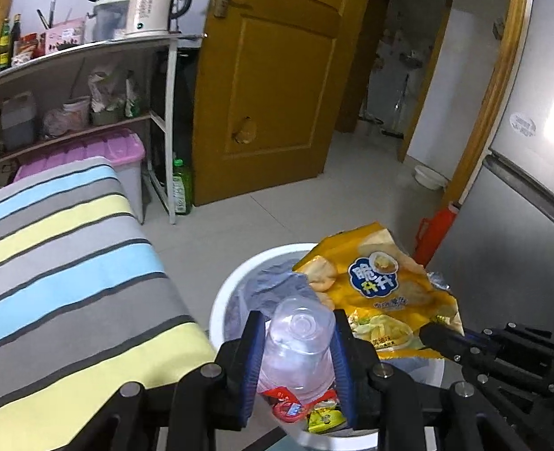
In the comparison between point 274,284 and point 395,324, the closer to the camera is point 395,324.
Looking at point 436,420 and point 438,96, the camera sits closer to point 436,420.
Going straight from point 195,100 to point 368,113 covers two thousand four hundred ninety millimetres.
